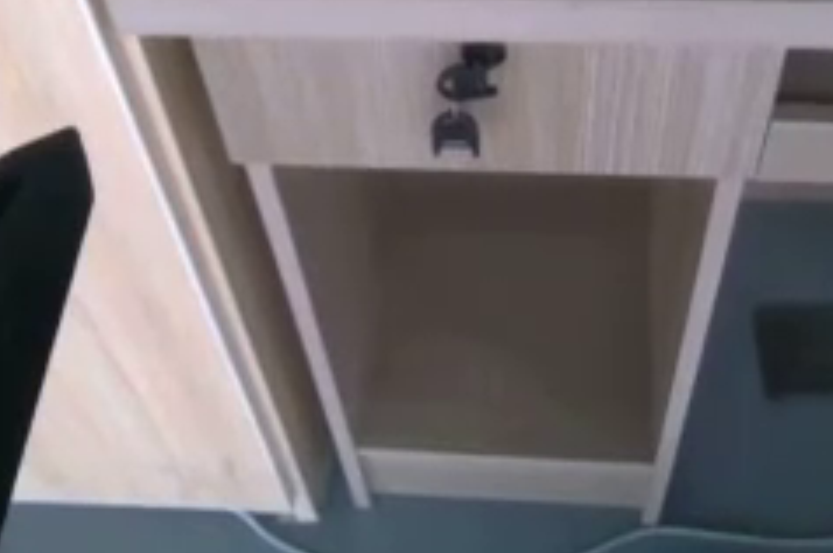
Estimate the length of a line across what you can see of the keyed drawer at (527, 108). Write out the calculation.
True span ≈ 28.6 cm
Endpoints: (214, 104), (763, 112)
Span in the image = √((763 - 214)² + (112 - 104)²) = 549 px
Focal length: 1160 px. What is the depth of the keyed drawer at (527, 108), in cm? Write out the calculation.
Depth = focal length · true span / span in the image = 1160 · 28.6 / 549 = 60.4 cm
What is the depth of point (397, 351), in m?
1.073
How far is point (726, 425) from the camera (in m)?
1.154
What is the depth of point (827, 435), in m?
1.142
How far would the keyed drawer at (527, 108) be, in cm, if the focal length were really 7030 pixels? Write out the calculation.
Depth = focal length · true span / span in the image = 7030 · 28.6 / 549 = 366.2 cm
